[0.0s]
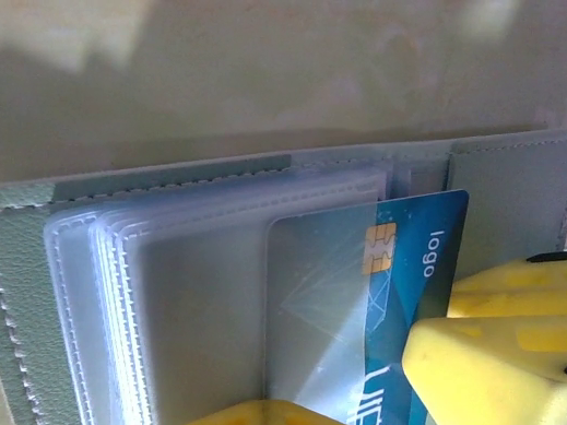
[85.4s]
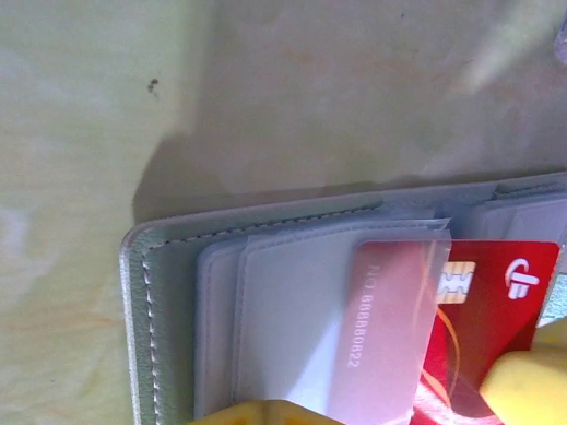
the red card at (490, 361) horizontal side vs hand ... Right
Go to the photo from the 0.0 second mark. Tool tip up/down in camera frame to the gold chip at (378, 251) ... Up
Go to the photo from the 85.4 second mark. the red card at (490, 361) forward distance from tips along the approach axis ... 18 mm
